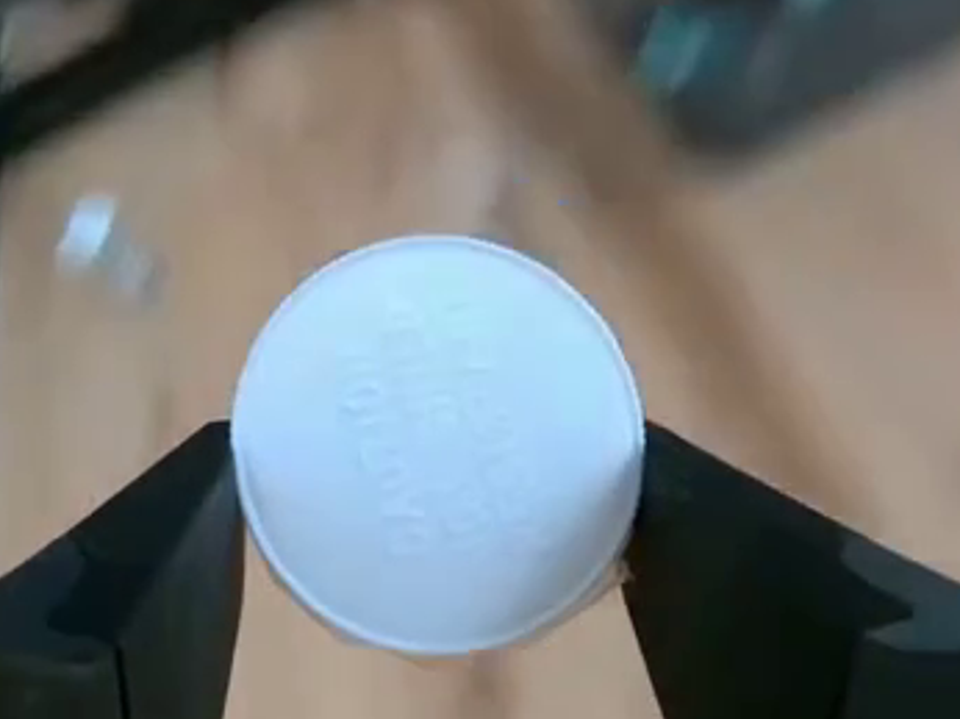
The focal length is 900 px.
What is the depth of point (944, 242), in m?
0.350
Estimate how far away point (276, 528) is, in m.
0.094
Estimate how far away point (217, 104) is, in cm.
58.3
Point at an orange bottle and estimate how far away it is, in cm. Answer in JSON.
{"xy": [439, 442], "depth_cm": 9.5}
